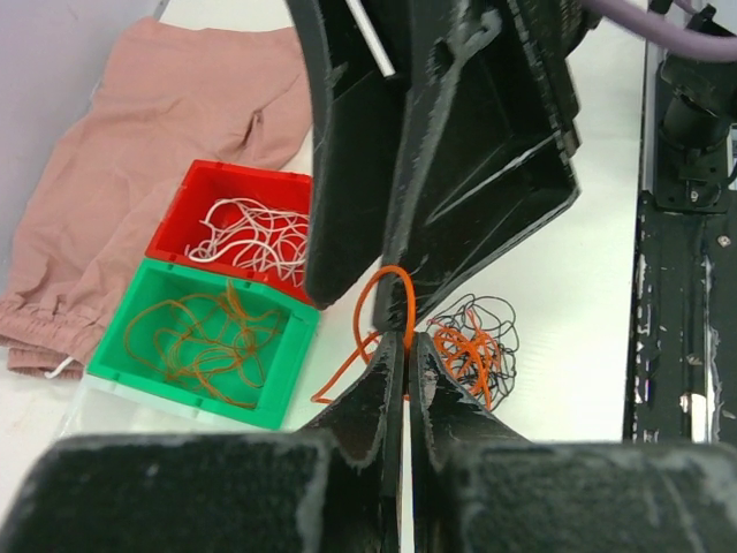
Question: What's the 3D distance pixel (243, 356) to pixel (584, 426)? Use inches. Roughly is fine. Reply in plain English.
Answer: Roughly 13 in.

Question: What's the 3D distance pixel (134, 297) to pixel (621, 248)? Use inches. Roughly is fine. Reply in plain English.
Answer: Roughly 19 in.

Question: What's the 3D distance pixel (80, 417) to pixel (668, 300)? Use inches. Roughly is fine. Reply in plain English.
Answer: Roughly 22 in.

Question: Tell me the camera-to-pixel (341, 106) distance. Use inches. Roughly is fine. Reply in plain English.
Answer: Around 7 in.

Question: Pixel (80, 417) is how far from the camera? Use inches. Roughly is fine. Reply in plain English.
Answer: 19 in.

